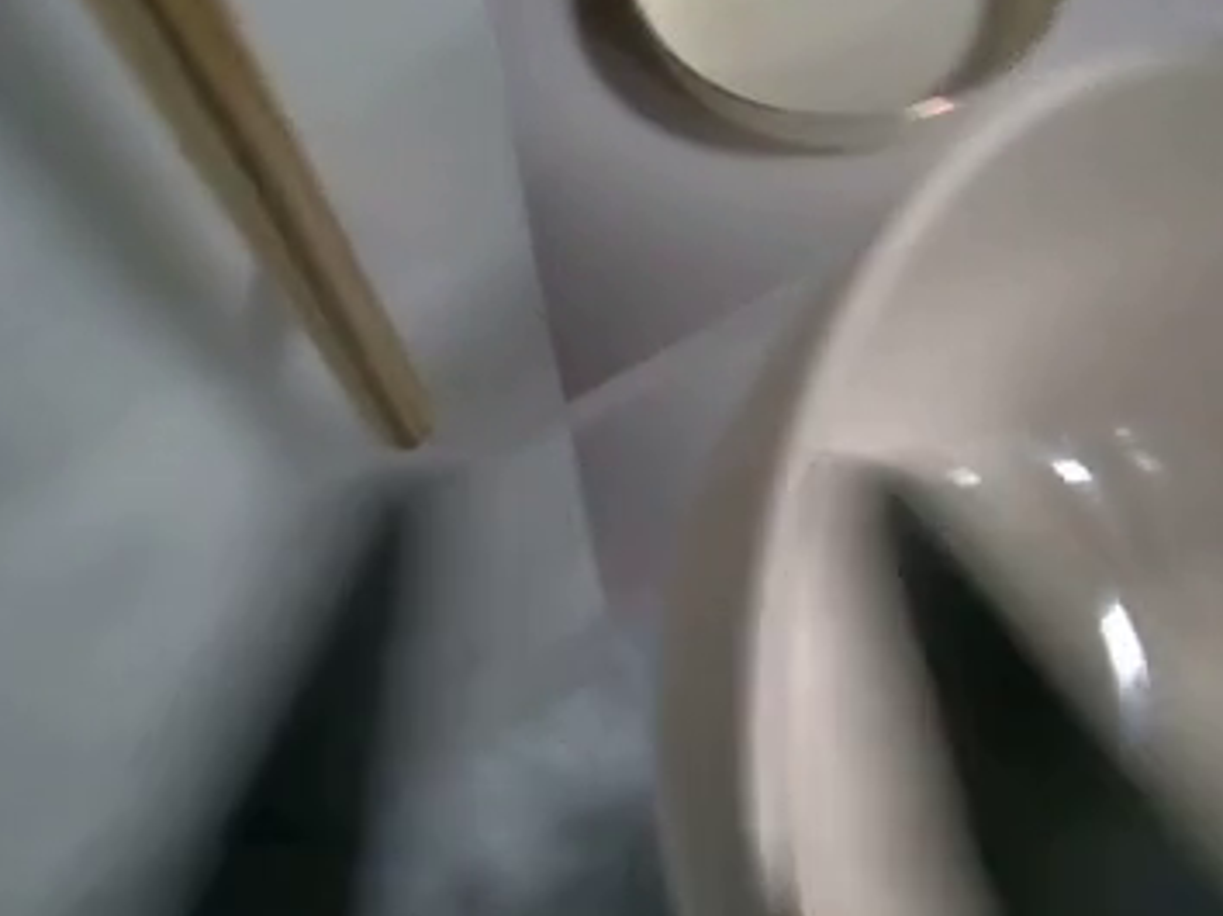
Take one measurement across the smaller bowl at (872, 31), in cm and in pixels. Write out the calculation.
Physical span ≈ 13.3 cm
Edge pixels: (651, 31), (1045, 31)
Apparent span = 1045 − 651 = 394 px
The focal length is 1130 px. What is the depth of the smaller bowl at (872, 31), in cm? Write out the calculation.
Depth = focal length × physical span ÷ apparent span = 1130 × 13.3 ÷ 394 = 38.1 cm
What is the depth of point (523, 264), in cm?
23.5
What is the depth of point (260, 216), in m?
0.136
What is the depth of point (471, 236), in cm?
21.3
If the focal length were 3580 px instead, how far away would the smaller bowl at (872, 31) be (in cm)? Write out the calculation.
Depth = focal length × physical span ÷ apparent span = 3580 × 13.3 ÷ 394 = 120.8 cm
